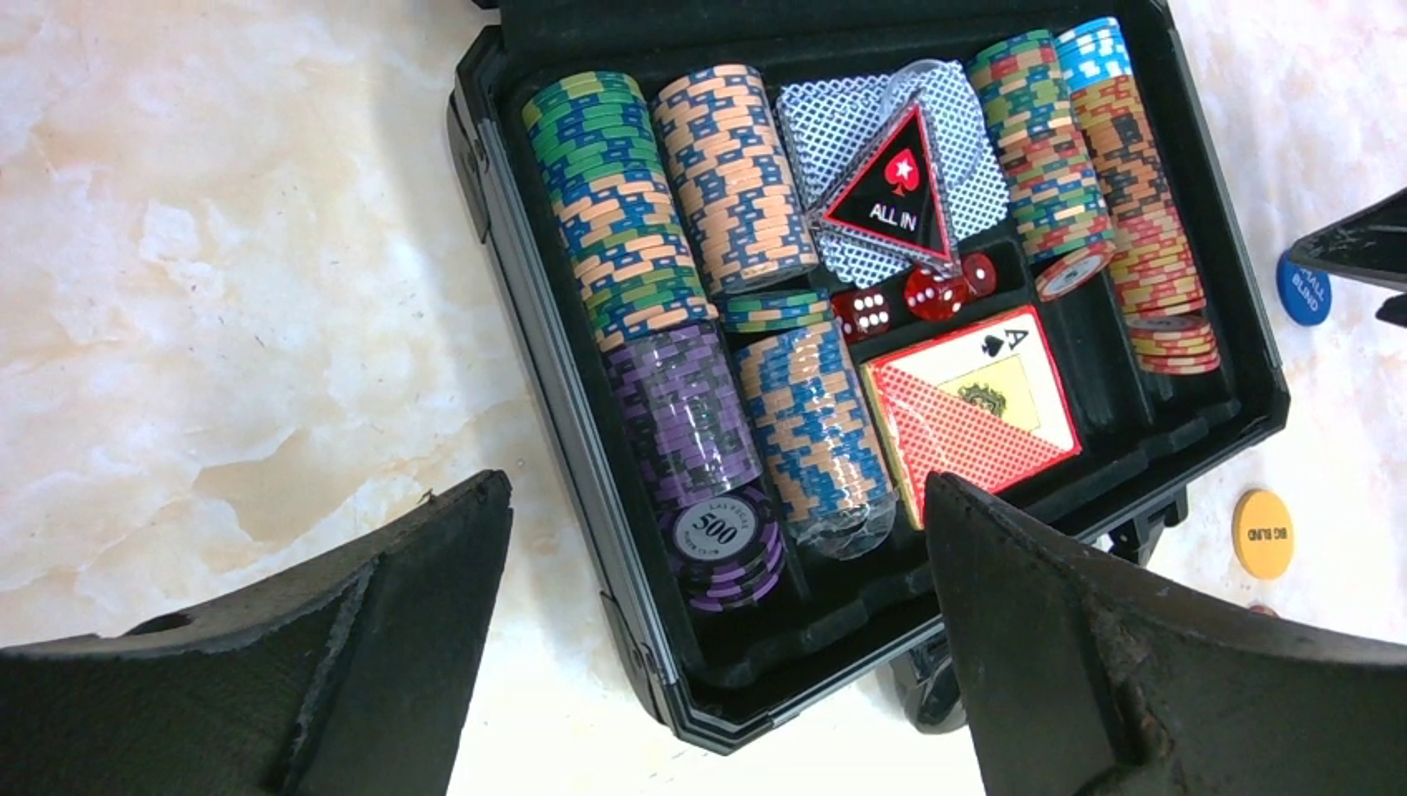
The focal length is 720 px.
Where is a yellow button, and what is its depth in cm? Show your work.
Location: (1263, 514)
Edges: (1264, 491), (1264, 579)
Size in the image = 579 − 491 = 88 px
Actual size ≈ 4.7 cm
Depth = focal length × actual size ÷ size in the image = 720 × 4.7 ÷ 88 = 38.5 cm
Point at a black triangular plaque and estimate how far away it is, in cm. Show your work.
Location: (886, 206)
Edges: (885, 242), (926, 130)
Size in the image = √((926 − 885)² + (242 − 130)²) = 119 px
Actual size ≈ 4.5 cm
Depth = focal length × actual size ÷ size in the image = 720 × 4.5 ÷ 119 = 27.2 cm
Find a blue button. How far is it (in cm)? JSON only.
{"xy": [1306, 294], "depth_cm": 42.6}
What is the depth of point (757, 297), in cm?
23.4
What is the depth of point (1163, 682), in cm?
7.0
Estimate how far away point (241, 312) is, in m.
0.208
